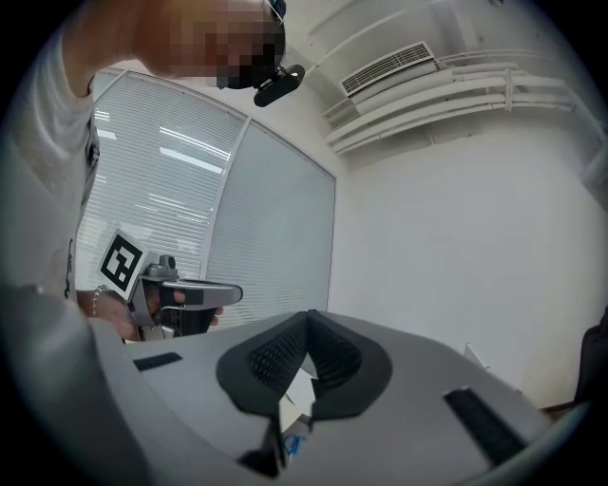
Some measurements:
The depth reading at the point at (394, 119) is 0.948 m.
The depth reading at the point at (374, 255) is 1.277 m.
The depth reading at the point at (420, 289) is 0.927 m.
